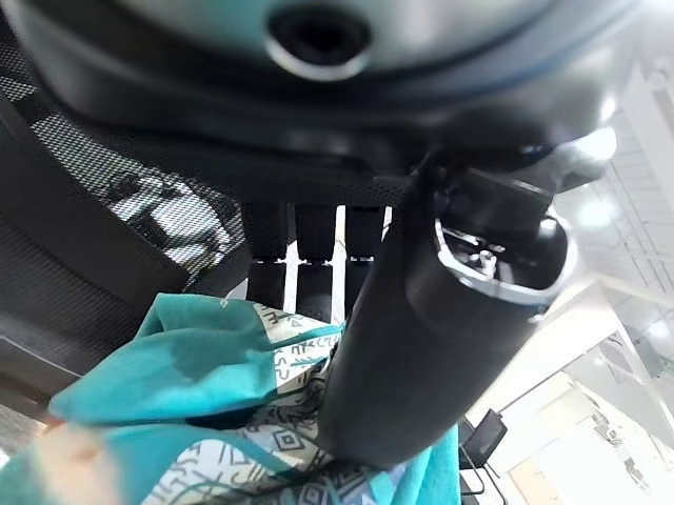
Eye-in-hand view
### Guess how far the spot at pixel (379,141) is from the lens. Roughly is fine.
6 centimetres

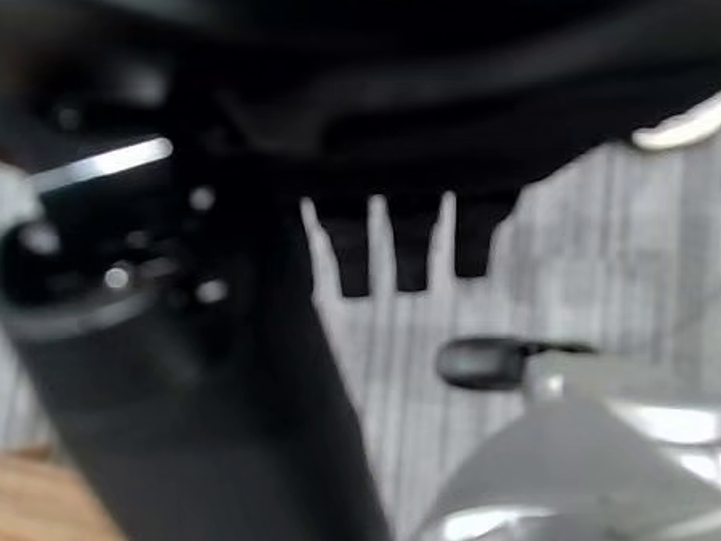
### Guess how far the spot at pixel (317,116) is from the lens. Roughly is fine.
7 centimetres

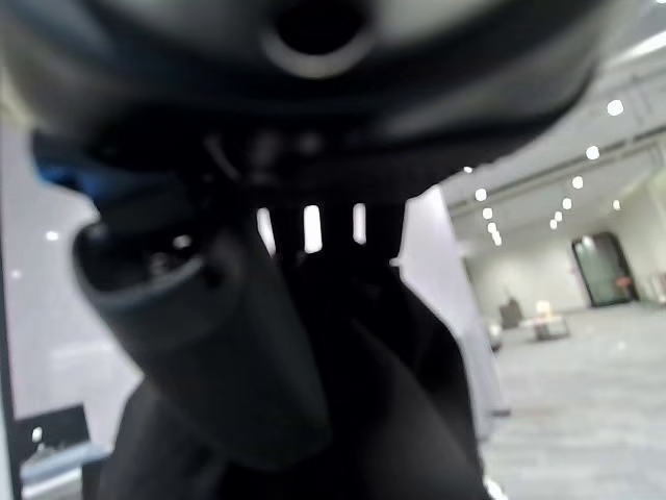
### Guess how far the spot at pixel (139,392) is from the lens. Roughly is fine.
10 centimetres

